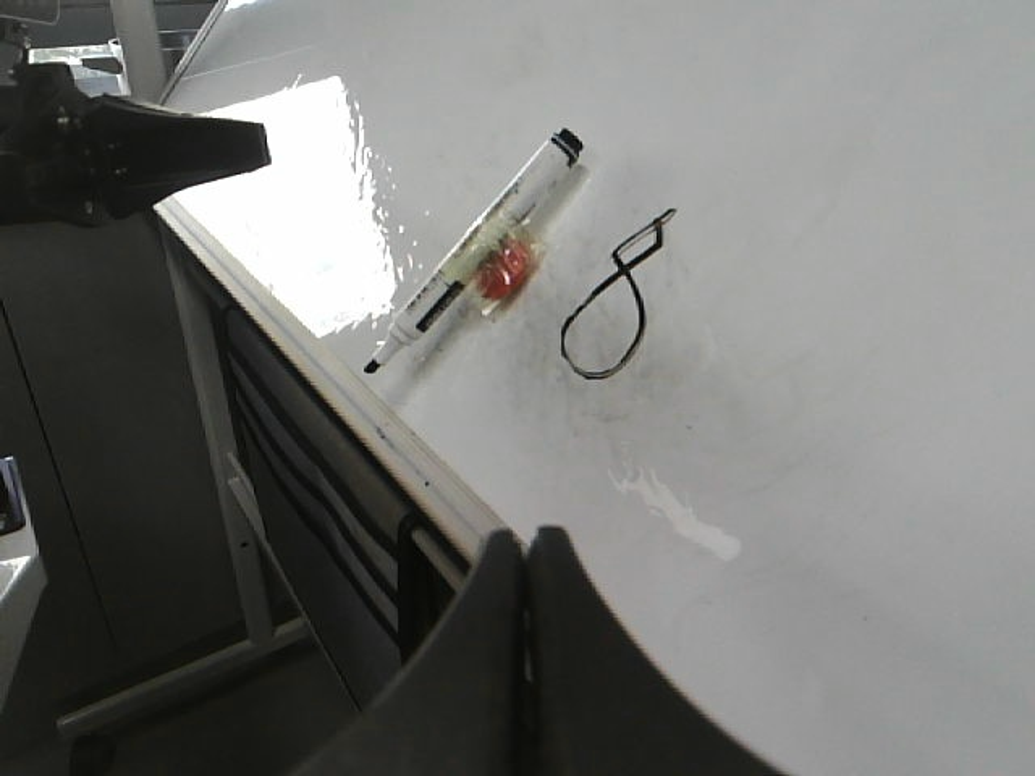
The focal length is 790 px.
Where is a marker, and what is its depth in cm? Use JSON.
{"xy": [552, 162], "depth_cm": 34.4}
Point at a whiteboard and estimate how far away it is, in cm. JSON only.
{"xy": [793, 497], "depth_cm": 23.5}
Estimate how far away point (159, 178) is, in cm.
35.8
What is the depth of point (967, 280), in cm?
22.6
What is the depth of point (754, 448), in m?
0.249
